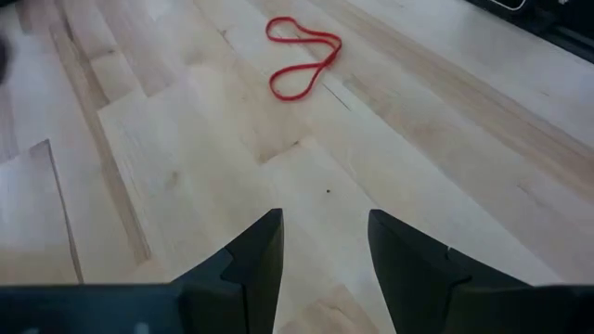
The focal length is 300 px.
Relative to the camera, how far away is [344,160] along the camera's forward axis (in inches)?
7.90

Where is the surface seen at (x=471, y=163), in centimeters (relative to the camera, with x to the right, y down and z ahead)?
(10.7, -0.4, 18.6)

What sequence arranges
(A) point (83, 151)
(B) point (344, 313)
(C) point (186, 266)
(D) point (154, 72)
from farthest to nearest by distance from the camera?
(D) point (154, 72) → (A) point (83, 151) → (C) point (186, 266) → (B) point (344, 313)

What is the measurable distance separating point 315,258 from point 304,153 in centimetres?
7.2

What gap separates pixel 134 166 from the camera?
0.23 metres

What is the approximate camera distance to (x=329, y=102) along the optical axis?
226 mm

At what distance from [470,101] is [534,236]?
0.316 ft

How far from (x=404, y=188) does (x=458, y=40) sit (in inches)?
5.57

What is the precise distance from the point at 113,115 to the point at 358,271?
23.5 cm

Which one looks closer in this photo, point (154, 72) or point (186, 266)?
point (186, 266)

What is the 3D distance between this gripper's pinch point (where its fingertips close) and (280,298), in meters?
0.08

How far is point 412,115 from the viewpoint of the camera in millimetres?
210

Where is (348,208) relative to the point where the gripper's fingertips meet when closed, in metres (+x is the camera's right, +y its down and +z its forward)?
(0.020, 0.004, 0.074)

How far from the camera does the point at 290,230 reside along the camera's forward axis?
18.2cm

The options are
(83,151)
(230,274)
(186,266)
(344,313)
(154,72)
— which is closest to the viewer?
(230,274)

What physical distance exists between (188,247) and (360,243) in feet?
0.34

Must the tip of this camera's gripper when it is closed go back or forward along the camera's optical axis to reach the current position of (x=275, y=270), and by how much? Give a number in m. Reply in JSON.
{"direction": "back", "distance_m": 0.023}

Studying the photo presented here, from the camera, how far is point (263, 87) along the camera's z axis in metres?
0.24

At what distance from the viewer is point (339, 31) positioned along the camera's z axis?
0.27 meters

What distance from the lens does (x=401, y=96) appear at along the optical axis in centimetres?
21.9

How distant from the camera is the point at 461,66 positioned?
224 mm

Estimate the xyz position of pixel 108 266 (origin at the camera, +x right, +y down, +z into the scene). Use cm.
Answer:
(-12.1, 6.1, 18.8)

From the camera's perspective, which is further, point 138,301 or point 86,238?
point 86,238

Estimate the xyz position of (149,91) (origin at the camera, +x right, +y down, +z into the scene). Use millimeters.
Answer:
(-132, -69, 263)

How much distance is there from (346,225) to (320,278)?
0.112ft

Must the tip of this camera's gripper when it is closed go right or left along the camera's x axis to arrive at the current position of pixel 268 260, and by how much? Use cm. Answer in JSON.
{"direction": "left", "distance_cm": 1.8}

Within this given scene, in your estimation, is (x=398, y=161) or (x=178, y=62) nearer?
(x=398, y=161)
